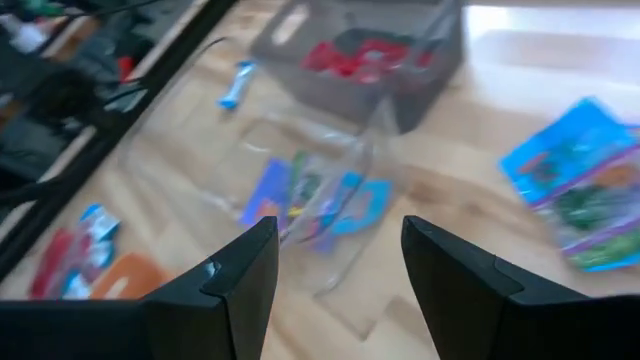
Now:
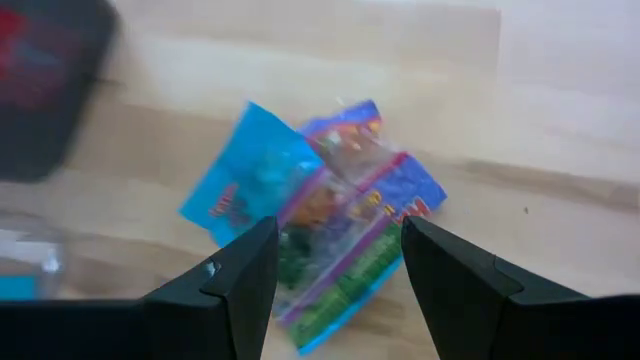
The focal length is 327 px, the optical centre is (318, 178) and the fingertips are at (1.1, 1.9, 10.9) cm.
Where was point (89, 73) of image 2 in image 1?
[442, 80]
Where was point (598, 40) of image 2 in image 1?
out of view
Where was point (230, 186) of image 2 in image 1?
[538, 154]
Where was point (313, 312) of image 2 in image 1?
[600, 249]
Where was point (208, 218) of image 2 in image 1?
[516, 173]
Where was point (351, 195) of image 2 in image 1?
out of view
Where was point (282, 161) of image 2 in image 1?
[598, 140]
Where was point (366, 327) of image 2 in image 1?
out of view
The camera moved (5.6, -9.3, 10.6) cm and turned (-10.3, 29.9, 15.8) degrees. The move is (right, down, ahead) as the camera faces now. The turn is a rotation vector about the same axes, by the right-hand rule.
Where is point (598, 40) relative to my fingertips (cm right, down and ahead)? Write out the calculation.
Match in image 1: out of view, so can't triangulate
Depth ~ 16.9 cm
Right of the camera ~ 14.7 cm
Down from the camera ~ -7.2 cm
From the fingertips = (right, down, depth) - fingertips = (14.7, -7.2, 16.9) - (1.1, 1.9, 10.9) = (13.6, -9.1, 6.0) cm
Between the fingers? no
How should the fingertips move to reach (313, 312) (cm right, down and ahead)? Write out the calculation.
Match in image 1: (600, 249)
Lens distortion: small
Without the rotation = (600, 249) rotated by (10.3, -29.9, -15.8) degrees = (381, 139)
Parallax in y = 139 - 312 = -173 px
Pixels from centre = 139 - 178 = -39 px
Depth = (focal length * move down - pixels from centre * move ahead) / parallax = (327 * (-9.3) - (-39) * 10.6) / (-173) = (-3041.1 - (-413.4)) / (-173) = -2627.7 / (-173) = 15.2 cm
Right of the camera = (x - centre x) * depth / focal length = (313 - 318) * 15.2 / 327 = -0.2 cm
Down from the camera = (y - centre y) * depth / focal length = (312 - 178) * 15.2 / 327 = 6.2 cm
From the fingertips = (right, down, depth) - fingertips = (-0.2, 6.2, 15.2) - (1.1, 1.9, 10.9) = (-1.3, 4.3, 4.3) cm
Between the fingers? no
